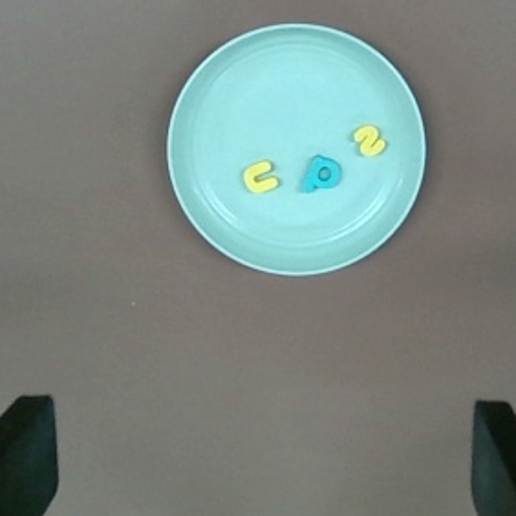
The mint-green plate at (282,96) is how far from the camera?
55.5 centimetres.

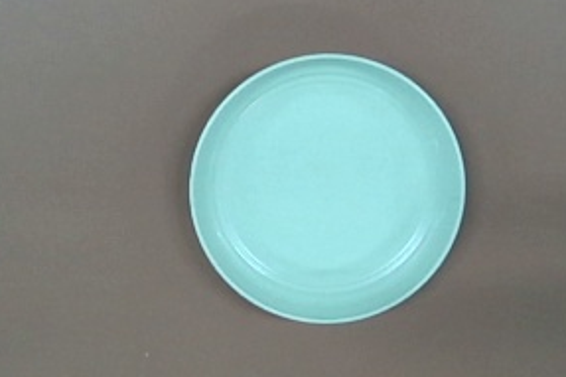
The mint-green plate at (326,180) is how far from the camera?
56.8 centimetres.

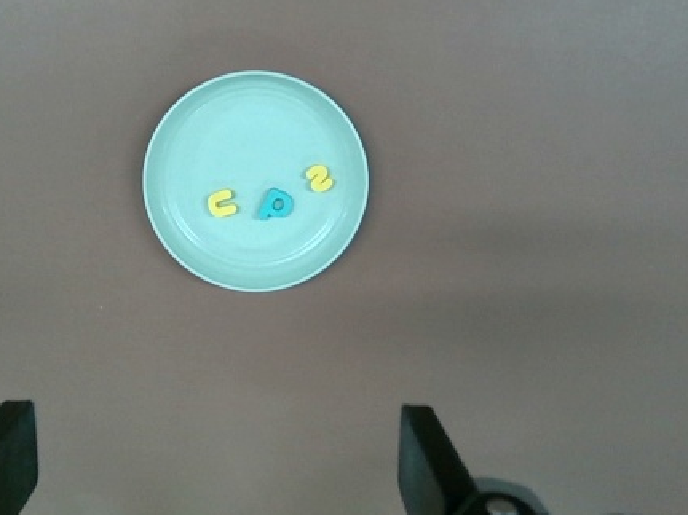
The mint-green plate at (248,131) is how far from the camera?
55.4 centimetres.

